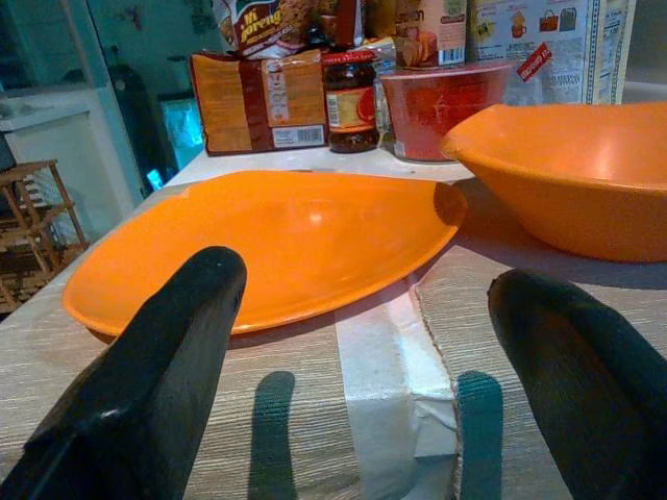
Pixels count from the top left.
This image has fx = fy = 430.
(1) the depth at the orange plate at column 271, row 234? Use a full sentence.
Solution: The distance from the camera to the orange plate at column 271, row 234 is 28.9 centimetres.
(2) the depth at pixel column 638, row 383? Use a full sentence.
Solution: The distance from the camera to pixel column 638, row 383 is 6.1 centimetres.
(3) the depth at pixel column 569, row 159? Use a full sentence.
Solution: The distance from the camera to pixel column 569, row 159 is 29.4 centimetres.
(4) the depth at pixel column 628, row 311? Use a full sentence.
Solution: The distance from the camera to pixel column 628, row 311 is 17.8 centimetres.
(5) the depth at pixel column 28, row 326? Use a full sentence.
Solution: The distance from the camera to pixel column 28, row 326 is 21.8 centimetres.
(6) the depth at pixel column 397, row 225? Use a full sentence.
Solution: The distance from the camera to pixel column 397, row 225 is 26.4 centimetres.
